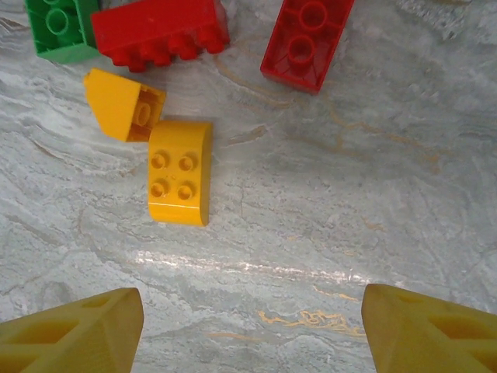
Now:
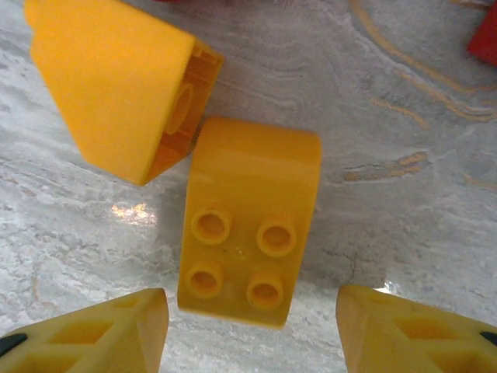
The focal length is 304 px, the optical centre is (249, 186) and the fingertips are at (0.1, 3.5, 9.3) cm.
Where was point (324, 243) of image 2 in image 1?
[225, 179]
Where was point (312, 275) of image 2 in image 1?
[222, 199]
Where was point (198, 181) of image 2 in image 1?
[152, 143]
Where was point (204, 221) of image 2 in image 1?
[155, 160]
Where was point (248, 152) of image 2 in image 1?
[173, 129]
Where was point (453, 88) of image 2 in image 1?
[268, 94]
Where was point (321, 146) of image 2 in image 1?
[214, 128]
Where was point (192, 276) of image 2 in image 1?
[151, 188]
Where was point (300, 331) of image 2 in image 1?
[221, 235]
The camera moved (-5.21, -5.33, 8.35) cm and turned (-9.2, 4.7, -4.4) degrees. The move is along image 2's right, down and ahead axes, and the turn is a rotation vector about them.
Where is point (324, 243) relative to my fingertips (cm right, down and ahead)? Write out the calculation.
Match in image 1: (225, 179)
Lens distortion: small
With the camera's turn undone = (225, 179) rotated by (9.2, -4.7, 4.4) degrees = (202, 126)
Disparity in x = 202 − 324 = -122 px
Pixels from centre = 202 − 249 = -47 px
Depth = (focal length × move right − pixels from centre × move ahead) / disparity = (304 × (-5.21) − (-47) × 8.35) / (-122) = (-1583.84 − (-392.45)) / (-122) = -1191.39 / (-122) = 9.8 cm
Right of the camera = (x − centre x) × depth / focal length = (324 − 249) × 9.8 / 304 = 2.4 cm
Down from the camera = (y − centre y) × depth / focal length = (243 − 186) × 9.8 / 304 = 1.8 cm
From the fingertips = (right, down, depth) − fingertips = (2.4, 1.8, 9.8) − (0.1, 3.5, 9.3) = (2.3, -1.7, 0.5) cm
Between the fingers? maybe
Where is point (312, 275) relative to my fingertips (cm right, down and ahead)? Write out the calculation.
Match in image 1: (222, 199)
Lens distortion: small
With the camera's turn undone = (222, 199) rotated by (9.2, -4.7, 4.4) degrees = (197, 147)
Disparity in y = 147 − 275 = -128 px
Pixels from centre = 147 − 186 = -39 px
Depth = (focal length × move down − pixels from centre × move ahead) / disparity = (304 × (-5.33) − (-39) × 8.35) / (-128) = (-1620.32 − (-325.65)) / (-128) = -1294.67 / (-128) = 10.1 cm
Right of the camera = (x − centre x) × depth / focal length = (312 − 249) × 10.1 / 304 = 2.1 cm
Down from the camera = (y − centre y) × depth / focal length = (275 − 186) × 10.1 / 304 = 3.0 cm
From the fingertips = (right, down, depth) − fingertips = (2.1, 3.0, 10.1) − (0.1, 3.5, 9.3) = (2.0, -0.5, 0.8) cm
Between the fingers? maybe
